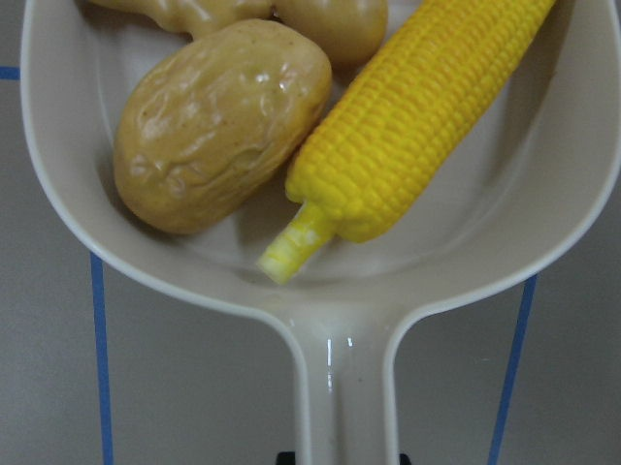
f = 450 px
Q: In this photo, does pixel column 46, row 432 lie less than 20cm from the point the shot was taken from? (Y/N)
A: N
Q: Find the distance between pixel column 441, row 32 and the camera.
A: roughly 17.2cm
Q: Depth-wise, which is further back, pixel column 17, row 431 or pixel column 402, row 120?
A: pixel column 17, row 431
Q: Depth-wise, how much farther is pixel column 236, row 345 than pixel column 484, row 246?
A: roughly 25.3cm
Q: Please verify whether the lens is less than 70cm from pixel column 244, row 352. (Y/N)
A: Y
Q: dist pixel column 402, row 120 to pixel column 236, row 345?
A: roughly 32.3cm
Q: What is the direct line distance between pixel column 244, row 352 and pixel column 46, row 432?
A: roughly 21.9cm
